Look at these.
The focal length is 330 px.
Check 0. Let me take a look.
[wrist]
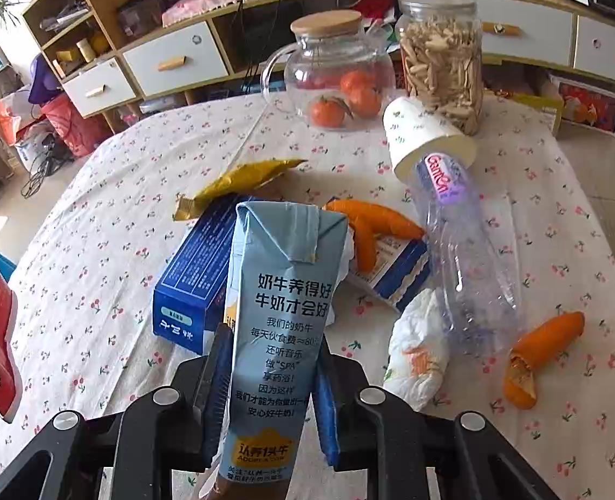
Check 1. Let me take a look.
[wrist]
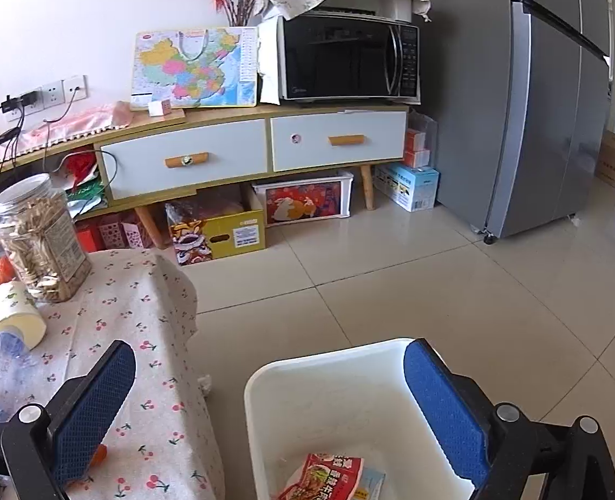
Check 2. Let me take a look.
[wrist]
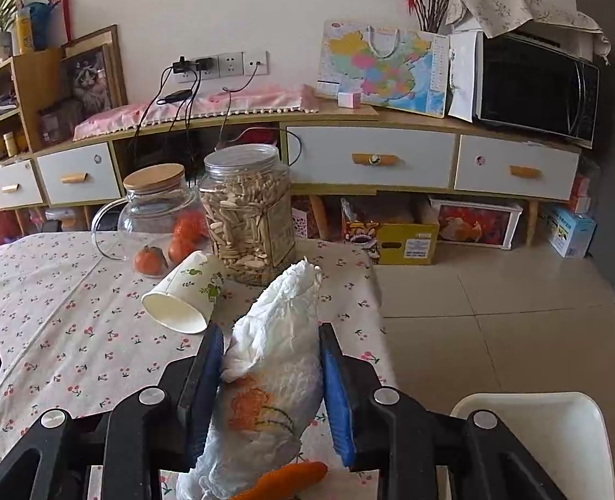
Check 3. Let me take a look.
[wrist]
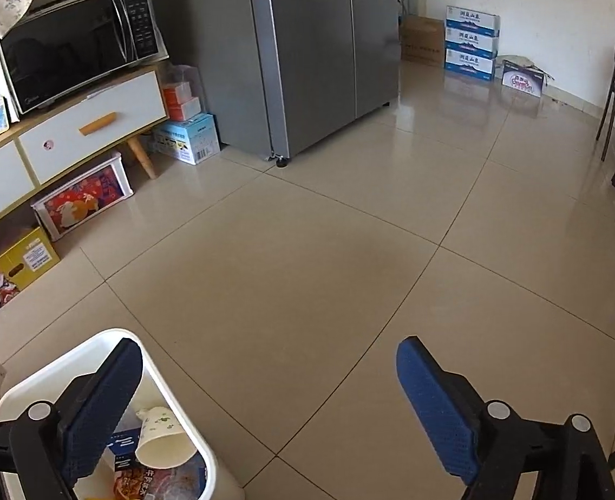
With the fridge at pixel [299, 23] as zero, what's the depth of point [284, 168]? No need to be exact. Something like 27 centimeters.
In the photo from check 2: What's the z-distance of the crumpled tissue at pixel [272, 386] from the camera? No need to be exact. 9 centimeters from the camera.
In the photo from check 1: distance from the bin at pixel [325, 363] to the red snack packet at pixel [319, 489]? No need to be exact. Estimated: 22 centimeters.
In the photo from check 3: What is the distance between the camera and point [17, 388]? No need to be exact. About 24 centimeters from the camera.
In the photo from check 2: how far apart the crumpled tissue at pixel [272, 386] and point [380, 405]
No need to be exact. ~3 centimeters
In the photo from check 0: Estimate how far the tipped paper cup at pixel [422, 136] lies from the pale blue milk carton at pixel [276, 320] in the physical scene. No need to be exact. 23 centimeters
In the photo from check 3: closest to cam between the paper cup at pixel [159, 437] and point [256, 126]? It's the paper cup at pixel [159, 437].
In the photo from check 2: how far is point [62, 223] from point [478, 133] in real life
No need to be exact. 147 centimeters or so.
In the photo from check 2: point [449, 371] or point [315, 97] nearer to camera point [449, 371]
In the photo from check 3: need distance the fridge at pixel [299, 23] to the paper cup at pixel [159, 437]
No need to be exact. The distance is about 101 centimeters.
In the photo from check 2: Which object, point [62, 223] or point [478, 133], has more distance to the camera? Point [62, 223], I'd say.
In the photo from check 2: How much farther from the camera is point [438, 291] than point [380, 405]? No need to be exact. Around 78 centimeters deeper.
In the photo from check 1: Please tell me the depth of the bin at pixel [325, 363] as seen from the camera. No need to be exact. Somewhere near 36 centimeters.
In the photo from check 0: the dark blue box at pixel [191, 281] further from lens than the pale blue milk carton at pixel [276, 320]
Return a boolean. true
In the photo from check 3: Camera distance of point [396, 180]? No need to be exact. 99 centimeters from the camera.
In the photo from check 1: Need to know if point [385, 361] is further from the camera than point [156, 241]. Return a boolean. false
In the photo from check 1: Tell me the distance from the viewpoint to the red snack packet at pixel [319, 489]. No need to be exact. I'd estimate 39 centimeters.
